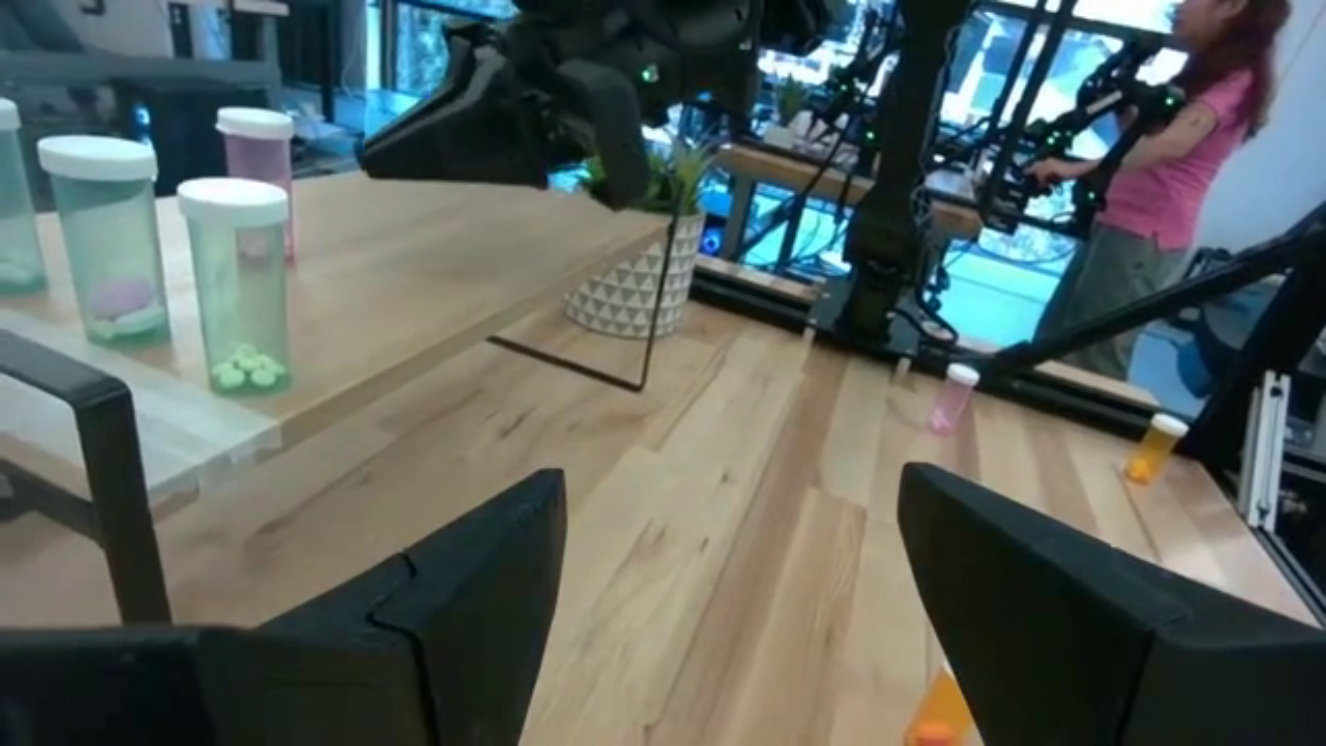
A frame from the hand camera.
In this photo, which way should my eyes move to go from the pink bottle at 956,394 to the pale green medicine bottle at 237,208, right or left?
Left
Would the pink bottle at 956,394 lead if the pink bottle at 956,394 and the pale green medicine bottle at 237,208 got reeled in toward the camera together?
No
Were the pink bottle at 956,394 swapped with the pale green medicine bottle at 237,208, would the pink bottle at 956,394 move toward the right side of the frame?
No
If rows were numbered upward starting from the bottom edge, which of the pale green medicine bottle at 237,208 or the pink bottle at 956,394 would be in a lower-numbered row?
The pink bottle
